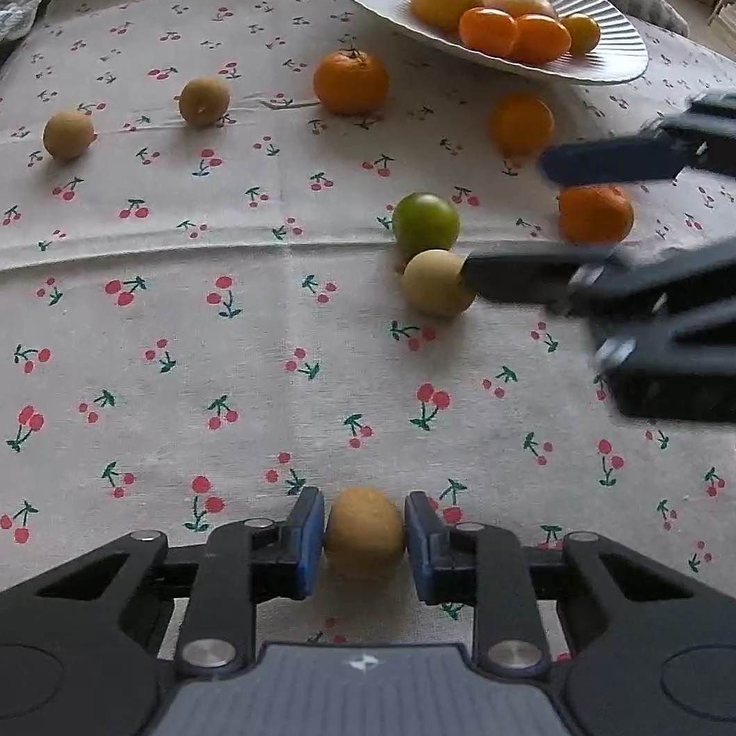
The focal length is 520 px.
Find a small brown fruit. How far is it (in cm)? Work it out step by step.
Position in the image: (365, 532)
Endpoints: (364, 486), (364, 579)
Size in pixels = 579 - 486 = 93 px
True size ≈ 2.7 cm
Distance from the camera = focal length · true size / size in pixels = 520 · 2.7 / 93 = 15.1 cm
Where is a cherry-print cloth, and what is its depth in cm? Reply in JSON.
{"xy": [170, 339], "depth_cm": 18.7}
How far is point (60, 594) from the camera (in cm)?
7.3
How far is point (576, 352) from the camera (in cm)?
20.7
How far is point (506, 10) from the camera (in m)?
0.258
